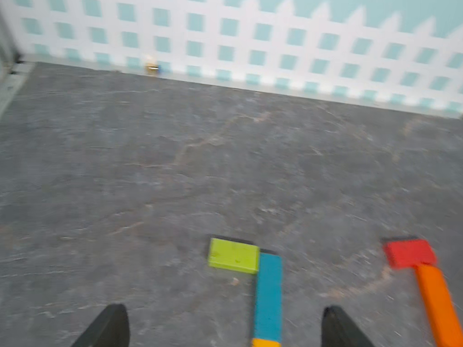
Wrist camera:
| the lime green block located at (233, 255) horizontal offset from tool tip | Right by 1.7 cm. |
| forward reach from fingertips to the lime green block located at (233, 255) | 22.1 cm. |
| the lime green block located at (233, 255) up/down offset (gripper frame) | Down by 19.1 cm. |
